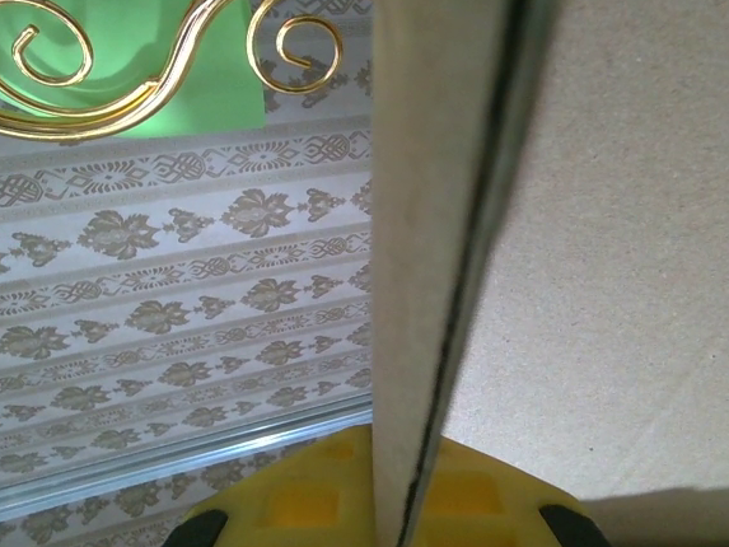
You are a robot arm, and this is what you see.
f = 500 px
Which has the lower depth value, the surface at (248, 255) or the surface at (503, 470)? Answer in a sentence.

The surface at (503, 470) is the nearer one.

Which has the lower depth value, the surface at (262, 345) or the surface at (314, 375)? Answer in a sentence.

The surface at (262, 345) is the nearer one.

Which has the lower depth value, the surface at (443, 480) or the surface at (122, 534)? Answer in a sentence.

The surface at (443, 480) is the nearer one.

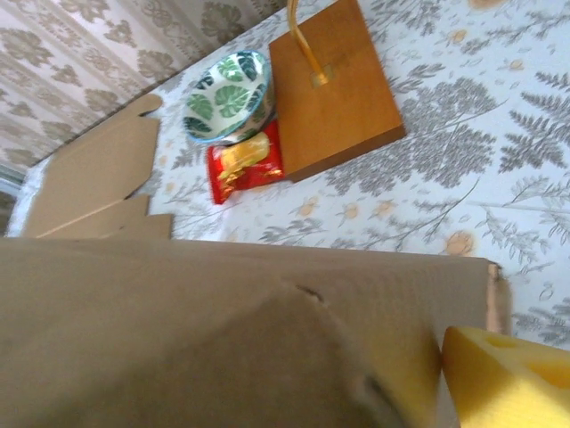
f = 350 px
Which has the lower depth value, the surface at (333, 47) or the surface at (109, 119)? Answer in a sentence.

The surface at (333, 47) is the nearer one.

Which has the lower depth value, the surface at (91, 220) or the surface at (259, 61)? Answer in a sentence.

The surface at (259, 61) is the nearer one.

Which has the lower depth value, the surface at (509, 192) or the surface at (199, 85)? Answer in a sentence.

The surface at (509, 192) is the nearer one.

